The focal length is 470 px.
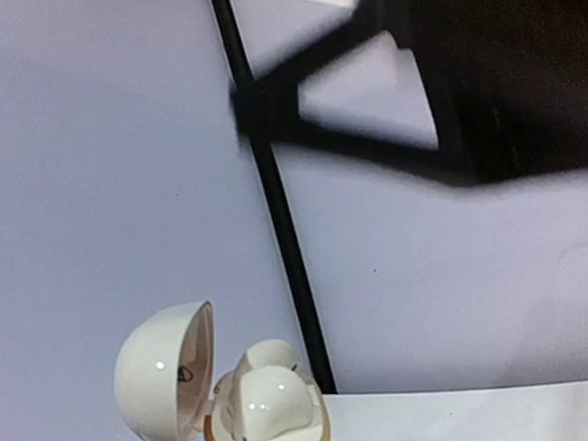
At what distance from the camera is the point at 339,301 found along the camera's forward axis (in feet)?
3.10

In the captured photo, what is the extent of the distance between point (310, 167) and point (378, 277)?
25.2 cm

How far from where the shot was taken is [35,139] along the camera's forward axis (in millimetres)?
581

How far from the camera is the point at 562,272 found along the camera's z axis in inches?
27.29

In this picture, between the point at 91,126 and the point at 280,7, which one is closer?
the point at 91,126

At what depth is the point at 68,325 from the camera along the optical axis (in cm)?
57.5

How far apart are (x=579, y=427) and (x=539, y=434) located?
5.7cm

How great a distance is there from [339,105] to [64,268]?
561mm

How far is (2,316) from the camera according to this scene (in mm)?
501

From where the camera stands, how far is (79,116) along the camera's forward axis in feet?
2.11

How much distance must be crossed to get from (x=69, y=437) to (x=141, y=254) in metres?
0.29

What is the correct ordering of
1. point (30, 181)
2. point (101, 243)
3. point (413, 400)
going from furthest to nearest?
point (413, 400) → point (101, 243) → point (30, 181)

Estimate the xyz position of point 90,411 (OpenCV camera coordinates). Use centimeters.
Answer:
(-27.8, 26.3, 57.2)

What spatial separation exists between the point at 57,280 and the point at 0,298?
87 millimetres

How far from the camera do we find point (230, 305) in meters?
0.83

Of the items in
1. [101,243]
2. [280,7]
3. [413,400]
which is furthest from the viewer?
[280,7]

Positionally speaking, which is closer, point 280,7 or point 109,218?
point 109,218

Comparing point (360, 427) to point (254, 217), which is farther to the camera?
point (254, 217)

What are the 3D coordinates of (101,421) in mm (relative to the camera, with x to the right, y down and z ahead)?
(-267, 281, 582)

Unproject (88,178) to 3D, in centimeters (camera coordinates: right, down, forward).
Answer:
(-29.7, -6.3, 64.3)

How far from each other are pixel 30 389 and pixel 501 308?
0.74m

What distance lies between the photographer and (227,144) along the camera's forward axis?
0.91 metres

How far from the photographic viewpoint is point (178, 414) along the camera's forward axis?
0.271 ft
